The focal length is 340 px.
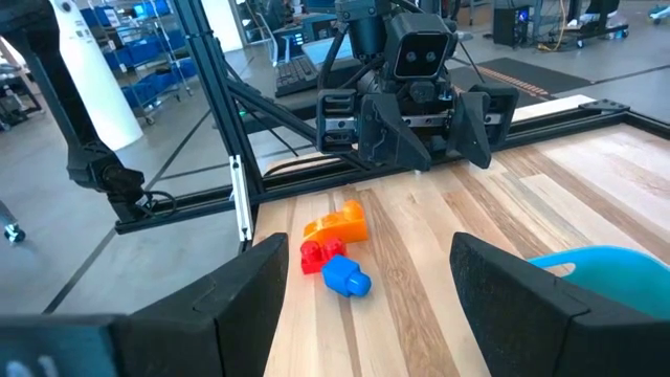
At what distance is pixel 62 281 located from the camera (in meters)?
2.02

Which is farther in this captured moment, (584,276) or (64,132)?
(64,132)

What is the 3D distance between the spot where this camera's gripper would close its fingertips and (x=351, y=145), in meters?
0.22

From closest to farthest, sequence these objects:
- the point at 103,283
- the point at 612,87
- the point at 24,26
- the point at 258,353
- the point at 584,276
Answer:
the point at 258,353
the point at 584,276
the point at 24,26
the point at 103,283
the point at 612,87

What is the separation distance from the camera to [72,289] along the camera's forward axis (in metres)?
1.93

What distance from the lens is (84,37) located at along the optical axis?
3444 millimetres

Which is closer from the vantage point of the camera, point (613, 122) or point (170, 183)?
point (613, 122)

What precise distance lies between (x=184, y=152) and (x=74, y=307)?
2.04m

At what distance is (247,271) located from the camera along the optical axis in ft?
0.25

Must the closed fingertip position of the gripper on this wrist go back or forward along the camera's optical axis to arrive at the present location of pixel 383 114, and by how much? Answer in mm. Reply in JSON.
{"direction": "forward", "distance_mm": 161}

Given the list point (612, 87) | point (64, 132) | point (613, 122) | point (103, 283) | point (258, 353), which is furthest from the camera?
point (612, 87)

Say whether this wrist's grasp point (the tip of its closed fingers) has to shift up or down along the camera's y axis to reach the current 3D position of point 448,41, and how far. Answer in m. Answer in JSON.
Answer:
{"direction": "up", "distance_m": 0.146}

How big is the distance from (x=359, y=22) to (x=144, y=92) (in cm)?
555.6

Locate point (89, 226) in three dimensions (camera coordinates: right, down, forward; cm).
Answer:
(-191.1, 28.4, 255.5)

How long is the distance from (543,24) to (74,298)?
555.7 cm

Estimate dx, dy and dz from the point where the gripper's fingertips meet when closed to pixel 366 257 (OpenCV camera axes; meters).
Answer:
(0.028, 0.076, 0.362)

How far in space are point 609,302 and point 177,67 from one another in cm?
644.2

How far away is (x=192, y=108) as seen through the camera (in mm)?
5026

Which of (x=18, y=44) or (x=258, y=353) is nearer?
(x=258, y=353)

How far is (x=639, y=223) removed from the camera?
0.43 meters

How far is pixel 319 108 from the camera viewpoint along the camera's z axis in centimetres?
28.6

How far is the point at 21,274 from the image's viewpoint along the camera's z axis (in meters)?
2.17

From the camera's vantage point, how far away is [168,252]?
207.6cm

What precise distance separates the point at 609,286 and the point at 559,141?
0.41 meters

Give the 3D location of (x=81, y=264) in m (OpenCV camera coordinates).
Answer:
(-1.662, 0.481, 2.148)

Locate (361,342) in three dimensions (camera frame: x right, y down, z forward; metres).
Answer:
(0.024, 0.164, 0.360)

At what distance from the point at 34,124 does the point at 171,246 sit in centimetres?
508.2
